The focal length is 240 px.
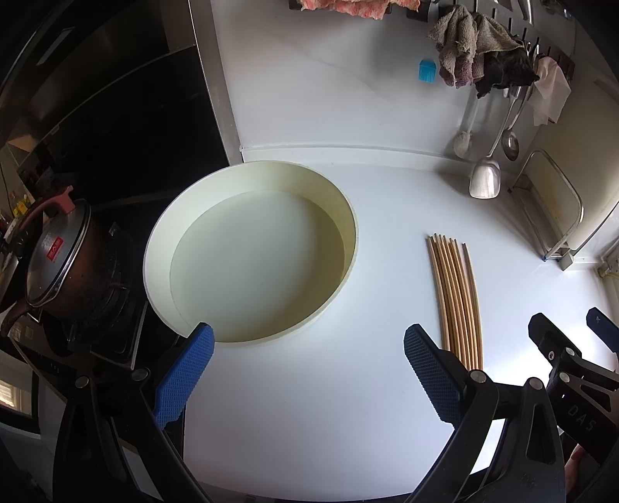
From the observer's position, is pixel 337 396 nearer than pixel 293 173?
Yes

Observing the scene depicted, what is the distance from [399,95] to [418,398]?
1.621 feet

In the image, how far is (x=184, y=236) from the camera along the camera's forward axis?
35.6 centimetres

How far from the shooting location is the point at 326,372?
0.872 ft

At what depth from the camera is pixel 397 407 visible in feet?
0.774

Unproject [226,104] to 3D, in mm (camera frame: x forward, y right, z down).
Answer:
(356, -154, -288)

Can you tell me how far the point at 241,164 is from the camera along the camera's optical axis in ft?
1.176

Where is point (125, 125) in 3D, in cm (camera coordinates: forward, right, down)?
(29.9, -35.2, -25.5)

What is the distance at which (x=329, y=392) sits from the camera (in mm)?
252

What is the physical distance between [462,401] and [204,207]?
41.9cm

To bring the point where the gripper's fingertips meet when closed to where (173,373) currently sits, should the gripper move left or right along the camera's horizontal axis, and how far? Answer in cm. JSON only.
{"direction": "left", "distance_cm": 4.8}

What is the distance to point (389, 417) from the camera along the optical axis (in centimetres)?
23.0

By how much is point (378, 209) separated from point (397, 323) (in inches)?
8.08

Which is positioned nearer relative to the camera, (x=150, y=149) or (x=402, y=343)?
(x=402, y=343)

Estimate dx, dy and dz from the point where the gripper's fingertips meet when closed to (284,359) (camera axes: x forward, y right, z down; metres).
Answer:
(0.146, -0.031, 0.090)

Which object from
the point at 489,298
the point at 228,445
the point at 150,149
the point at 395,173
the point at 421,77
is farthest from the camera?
the point at 395,173

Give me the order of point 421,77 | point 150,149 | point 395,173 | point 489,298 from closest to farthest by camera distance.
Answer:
point 421,77 → point 489,298 → point 150,149 → point 395,173

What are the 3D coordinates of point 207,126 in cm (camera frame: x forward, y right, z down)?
(33.4, -17.4, -22.6)

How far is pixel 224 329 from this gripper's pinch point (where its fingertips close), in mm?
185

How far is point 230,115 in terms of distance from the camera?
0.383 metres

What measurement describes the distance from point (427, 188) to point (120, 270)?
23.24 inches

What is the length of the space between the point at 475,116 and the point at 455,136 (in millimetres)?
70

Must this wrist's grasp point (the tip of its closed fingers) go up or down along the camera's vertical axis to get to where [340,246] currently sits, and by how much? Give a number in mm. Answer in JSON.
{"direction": "up", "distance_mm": 53}

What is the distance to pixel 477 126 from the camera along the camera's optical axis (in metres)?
0.358

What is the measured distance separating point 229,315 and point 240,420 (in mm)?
135

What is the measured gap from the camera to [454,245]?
0.352 meters
